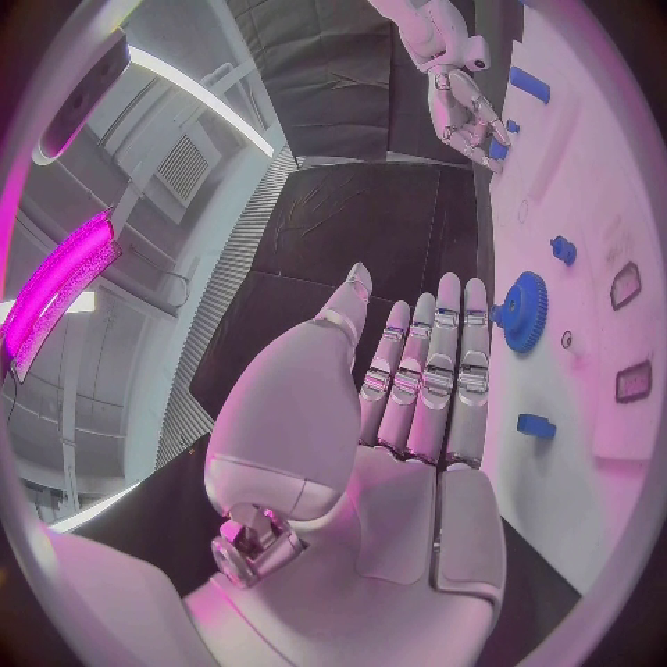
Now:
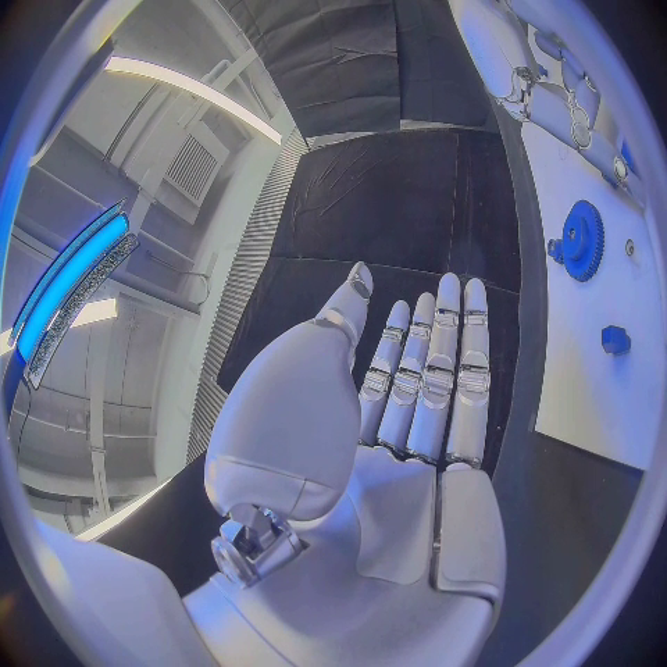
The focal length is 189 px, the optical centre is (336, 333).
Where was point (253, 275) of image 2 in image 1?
[233, 286]
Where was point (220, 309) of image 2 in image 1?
[197, 315]
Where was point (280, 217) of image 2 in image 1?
[263, 231]
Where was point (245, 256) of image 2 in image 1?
[226, 265]
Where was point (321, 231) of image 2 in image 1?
[301, 251]
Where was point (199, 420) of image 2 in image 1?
[169, 425]
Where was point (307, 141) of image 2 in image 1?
[297, 159]
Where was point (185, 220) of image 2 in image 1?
[171, 219]
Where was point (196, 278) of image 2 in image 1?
[177, 280]
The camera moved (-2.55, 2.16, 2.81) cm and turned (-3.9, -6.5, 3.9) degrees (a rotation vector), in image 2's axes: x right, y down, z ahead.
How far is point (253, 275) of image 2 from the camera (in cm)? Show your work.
In image 1: (233, 286)
Lens distortion: too large to triangulate
Depth ≈ 121.6 cm
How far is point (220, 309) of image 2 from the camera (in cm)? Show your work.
In image 1: (197, 315)
Lens distortion: too large to triangulate
Depth ≈ 138.0 cm
